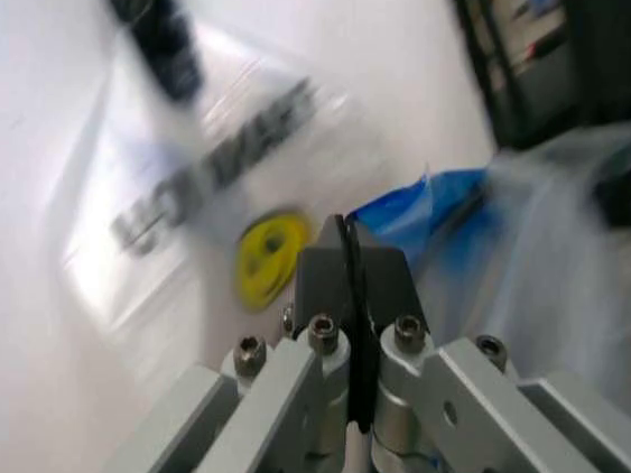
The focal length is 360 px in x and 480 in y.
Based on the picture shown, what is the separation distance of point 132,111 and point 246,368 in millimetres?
284

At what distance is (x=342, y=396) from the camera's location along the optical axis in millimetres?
90

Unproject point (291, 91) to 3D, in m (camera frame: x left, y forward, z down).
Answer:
(0.025, 0.389, -0.116)

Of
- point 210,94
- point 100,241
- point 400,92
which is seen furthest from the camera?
point 400,92

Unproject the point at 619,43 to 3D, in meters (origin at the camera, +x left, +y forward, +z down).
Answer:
(-0.505, 0.607, -0.241)

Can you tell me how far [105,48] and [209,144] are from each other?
109 millimetres

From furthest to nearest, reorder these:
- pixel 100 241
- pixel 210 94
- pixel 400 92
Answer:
pixel 400 92 > pixel 210 94 > pixel 100 241

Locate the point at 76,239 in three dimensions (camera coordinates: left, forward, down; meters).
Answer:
(0.177, 0.268, 0.002)

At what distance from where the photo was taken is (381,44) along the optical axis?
21.29 inches

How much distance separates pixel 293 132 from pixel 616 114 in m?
0.636

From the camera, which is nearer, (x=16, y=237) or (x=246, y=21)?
(x=16, y=237)

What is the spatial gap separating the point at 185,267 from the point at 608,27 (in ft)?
2.379

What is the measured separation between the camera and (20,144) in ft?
0.948

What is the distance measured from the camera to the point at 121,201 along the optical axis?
0.925ft

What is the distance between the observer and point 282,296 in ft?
1.282

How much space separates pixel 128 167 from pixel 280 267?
0.166m

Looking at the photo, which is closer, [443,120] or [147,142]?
[147,142]

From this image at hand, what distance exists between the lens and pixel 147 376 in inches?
10.29

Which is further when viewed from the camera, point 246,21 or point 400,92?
point 400,92

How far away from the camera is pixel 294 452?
2.85 inches

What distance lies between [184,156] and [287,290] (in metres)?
0.149

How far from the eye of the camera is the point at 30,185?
0.291m

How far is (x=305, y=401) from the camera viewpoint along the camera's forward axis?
0.245 feet
